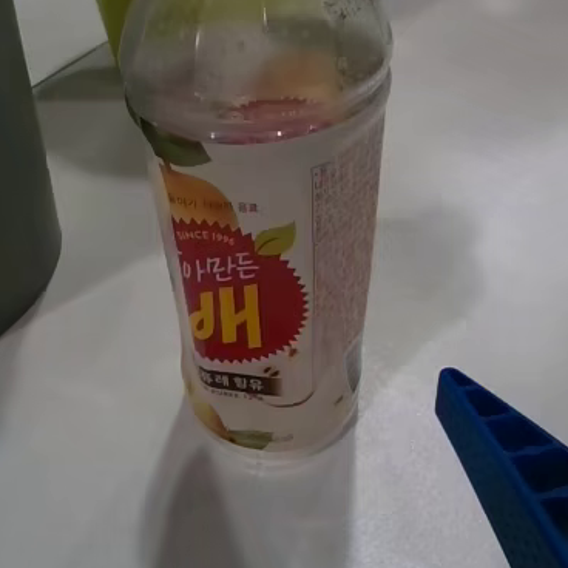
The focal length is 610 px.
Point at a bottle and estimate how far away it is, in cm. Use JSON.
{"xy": [256, 71], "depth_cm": 12.6}
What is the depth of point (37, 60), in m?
0.500
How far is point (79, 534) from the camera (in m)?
0.207
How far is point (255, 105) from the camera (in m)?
0.129
